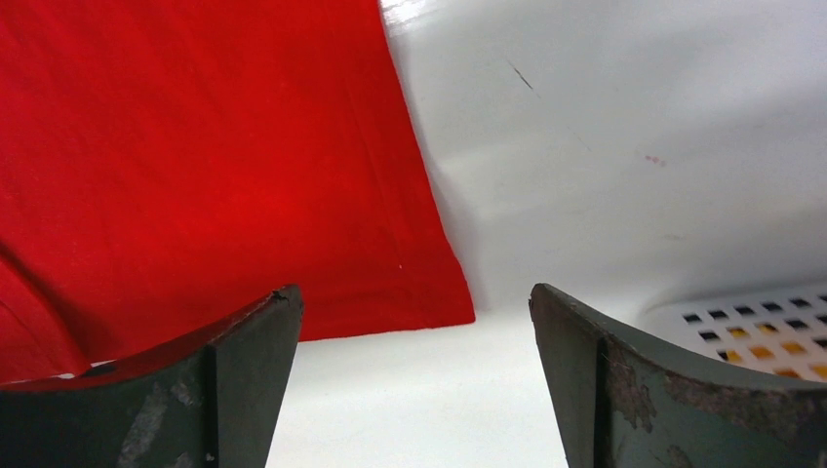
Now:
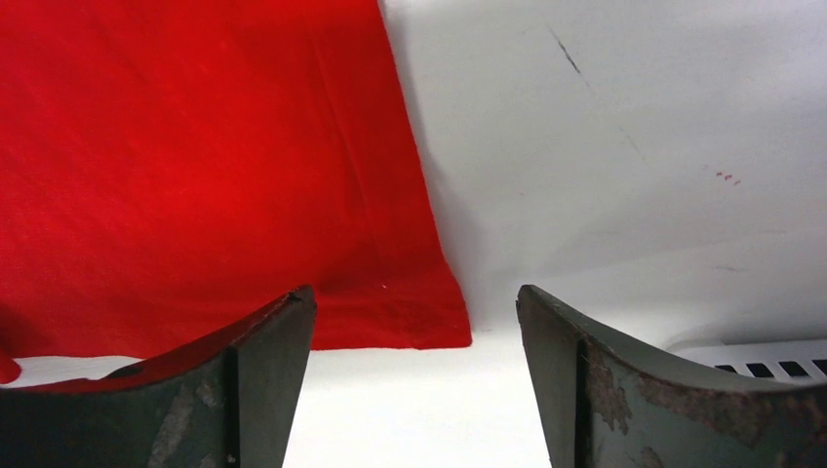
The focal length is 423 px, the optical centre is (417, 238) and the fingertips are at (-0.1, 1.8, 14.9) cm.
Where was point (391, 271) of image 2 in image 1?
[406, 257]
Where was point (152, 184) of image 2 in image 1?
[222, 193]
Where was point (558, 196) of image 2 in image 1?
[531, 184]
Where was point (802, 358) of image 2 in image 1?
[752, 303]
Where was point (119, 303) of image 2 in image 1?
[184, 301]
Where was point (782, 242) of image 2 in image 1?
[712, 208]
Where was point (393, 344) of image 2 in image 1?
[409, 326]
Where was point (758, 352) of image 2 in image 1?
[717, 303]
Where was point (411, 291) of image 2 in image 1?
[422, 272]
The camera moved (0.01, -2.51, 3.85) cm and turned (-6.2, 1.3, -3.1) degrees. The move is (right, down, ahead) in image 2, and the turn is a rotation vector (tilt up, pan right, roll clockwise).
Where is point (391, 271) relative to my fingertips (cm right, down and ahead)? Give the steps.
In image 1: (406, 257)
Lens distortion: small
Corrected for the turn = (406, 257) rotated by (6.2, -1.3, 3.1) degrees = (397, 210)
Shift in y = 210 - 271 = -61 px
Pixels from centre = 210 - 238 = -28 px
Depth = (focal length * move down - pixels from centre * move ahead) / shift = (423 * (-2.51) - (-28) * 3.85) / (-61) = (-1061.73 - (-107.8)) / (-61) = -953.93 / (-61) = 15.6 cm
Right of the camera = (x - centre x) * depth / focal length = (391 - 417) * 15.6 / 423 = -1.0 cm
Down from the camera = (y - centre y) * depth / focal length = (271 - 238) * 15.6 / 423 = 1.2 cm
From the fingertips = (right, down, depth) - fingertips = (-1.0, 1.2, 15.6) - (-0.1, 1.8, 14.9) = (-0.9, -0.6, 0.7) cm
Would the fingertips close on that exact spot? maybe
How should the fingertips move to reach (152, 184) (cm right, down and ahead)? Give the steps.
In image 1: (222, 193)
Lens distortion: small
Corrected for the turn = (222, 193) rotated by (6.2, -1.3, 3.1) degrees = (210, 134)
Shift in x = 210 - 152 = 58 px
Pixels from centre = 210 - 417 = -207 px
Depth = (focal length * move right - pixels from centre * move ahead) / shift = (423 * 0.01 - (-207) * 3.85) / 58 = (4.23 - (-796.95)) / 58 = 801.18 / 58 = 13.8 cm
Right of the camera = (x - centre x) * depth / focal length = (152 - 417) * 13.8 / 423 = -8.6 cm
Down from the camera = (y - centre y) * depth / focal length = (184 - 238) * 13.8 / 423 = -1.8 cm
From the fingertips = (right, down, depth) - fingertips = (-8.6, -1.8, 13.8) - (-0.1, 1.8, 14.9) = (-8.5, -3.6, -1.1) cm
Would the fingertips close on that exact spot? no
